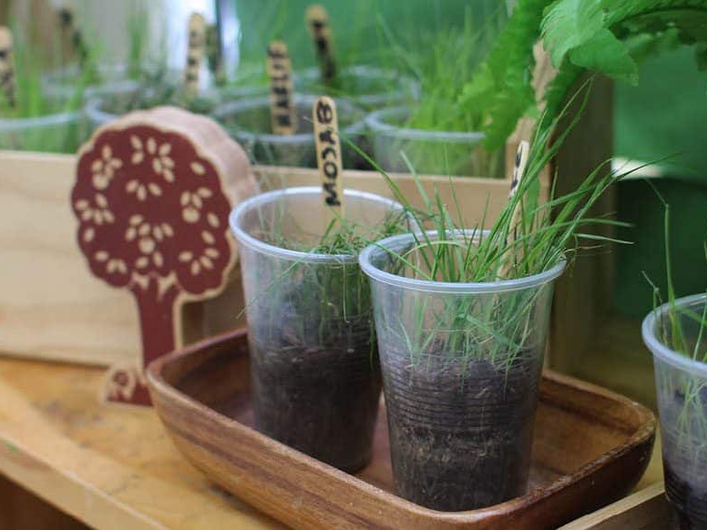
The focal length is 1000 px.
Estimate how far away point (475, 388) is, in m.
0.527
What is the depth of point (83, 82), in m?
0.958
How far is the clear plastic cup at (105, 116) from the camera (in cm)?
86.1
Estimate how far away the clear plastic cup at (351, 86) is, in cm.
86.5
